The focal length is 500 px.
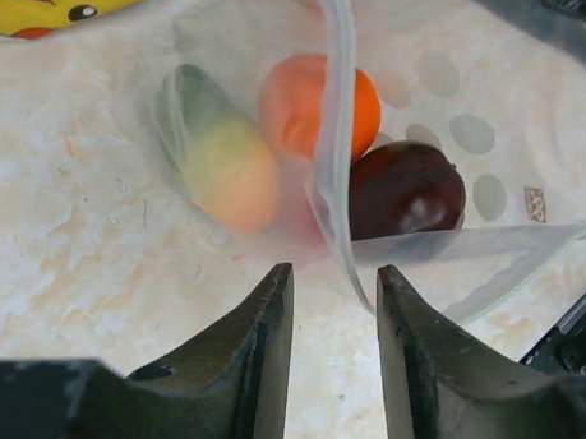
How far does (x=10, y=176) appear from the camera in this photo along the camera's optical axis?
1.129ft

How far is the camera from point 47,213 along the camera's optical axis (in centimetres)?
34.7

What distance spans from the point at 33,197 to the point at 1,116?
0.06 m

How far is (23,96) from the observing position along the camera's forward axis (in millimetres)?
354

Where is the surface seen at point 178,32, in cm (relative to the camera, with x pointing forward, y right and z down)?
(39.5, -8.9, -14.6)

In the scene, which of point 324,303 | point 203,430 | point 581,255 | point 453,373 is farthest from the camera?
point 581,255

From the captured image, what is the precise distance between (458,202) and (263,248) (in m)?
0.15

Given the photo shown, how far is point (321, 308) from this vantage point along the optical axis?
0.40 metres

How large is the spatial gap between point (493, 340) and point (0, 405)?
18.27 inches

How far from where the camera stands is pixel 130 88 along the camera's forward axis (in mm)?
378

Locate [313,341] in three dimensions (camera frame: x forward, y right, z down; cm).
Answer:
(38.9, 1.6, 9.5)

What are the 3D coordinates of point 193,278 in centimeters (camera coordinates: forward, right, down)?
(36.9, -7.2, 4.3)

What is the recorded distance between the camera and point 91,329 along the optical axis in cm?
34.4

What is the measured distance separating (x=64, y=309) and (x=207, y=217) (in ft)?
0.37

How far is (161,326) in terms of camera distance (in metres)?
0.36

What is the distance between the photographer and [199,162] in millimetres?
375

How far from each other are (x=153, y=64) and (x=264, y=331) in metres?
0.34

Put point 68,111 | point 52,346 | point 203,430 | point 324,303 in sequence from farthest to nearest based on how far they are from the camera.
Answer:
point 324,303 → point 68,111 → point 52,346 → point 203,430

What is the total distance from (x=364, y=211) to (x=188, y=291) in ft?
0.47

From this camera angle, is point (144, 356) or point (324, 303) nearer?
point (144, 356)

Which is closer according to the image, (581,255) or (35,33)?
(35,33)

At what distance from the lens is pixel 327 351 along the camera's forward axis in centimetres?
39.2

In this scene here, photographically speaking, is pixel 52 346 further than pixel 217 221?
No
